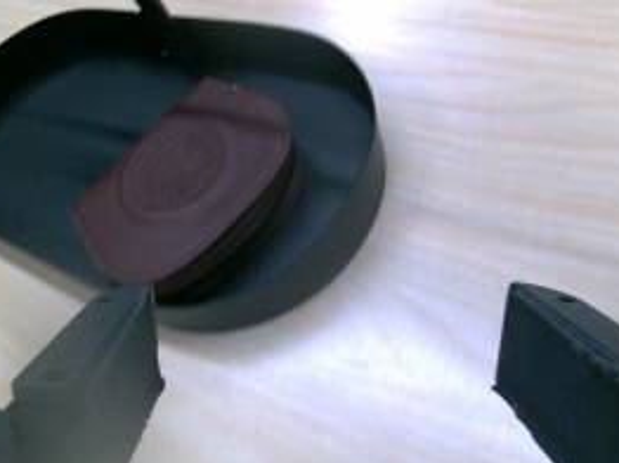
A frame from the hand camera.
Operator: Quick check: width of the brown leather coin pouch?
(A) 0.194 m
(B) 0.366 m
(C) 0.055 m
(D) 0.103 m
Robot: D
